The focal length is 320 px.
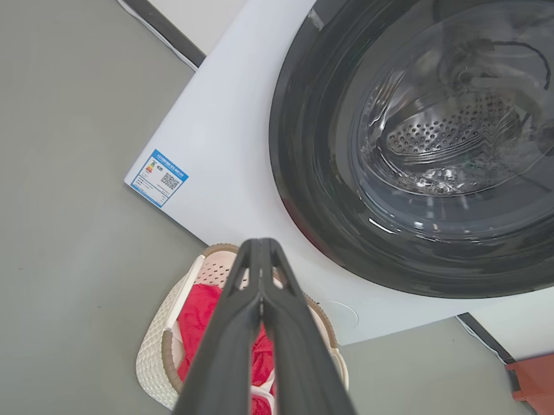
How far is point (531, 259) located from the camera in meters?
0.48

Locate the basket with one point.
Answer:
[151, 352]

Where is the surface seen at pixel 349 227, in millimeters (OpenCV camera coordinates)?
(120, 34, 537)

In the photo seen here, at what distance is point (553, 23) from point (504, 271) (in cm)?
34.2

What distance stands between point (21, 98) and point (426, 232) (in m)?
0.82

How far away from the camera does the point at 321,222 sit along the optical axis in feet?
1.76

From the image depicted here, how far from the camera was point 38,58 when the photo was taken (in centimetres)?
69.0

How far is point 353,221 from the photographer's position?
1.754 feet

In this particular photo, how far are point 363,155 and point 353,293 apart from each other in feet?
0.99

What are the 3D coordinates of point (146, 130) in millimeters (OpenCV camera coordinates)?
(-335, -198, 804)

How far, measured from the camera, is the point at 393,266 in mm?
545

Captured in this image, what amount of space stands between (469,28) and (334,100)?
0.16 metres

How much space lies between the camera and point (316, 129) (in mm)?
449

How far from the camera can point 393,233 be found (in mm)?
547

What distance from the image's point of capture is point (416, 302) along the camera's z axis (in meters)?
0.62
